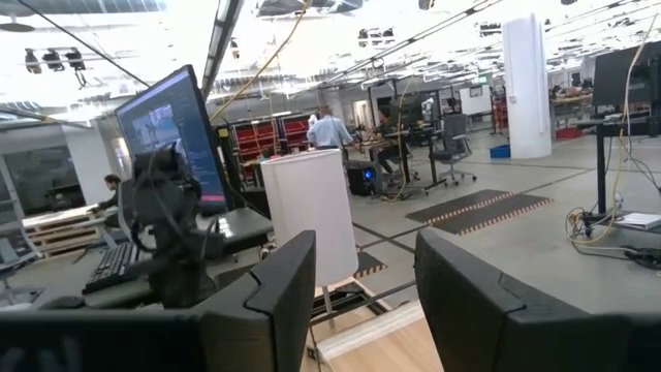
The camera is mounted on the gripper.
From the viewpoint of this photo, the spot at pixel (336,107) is 15.7 feet away.
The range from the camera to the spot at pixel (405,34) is 15.5 feet.
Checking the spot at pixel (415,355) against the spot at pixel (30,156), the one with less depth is the spot at pixel (415,355).
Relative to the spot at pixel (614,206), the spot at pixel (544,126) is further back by 6.4 feet.
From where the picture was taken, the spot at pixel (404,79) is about 15.9 feet away.
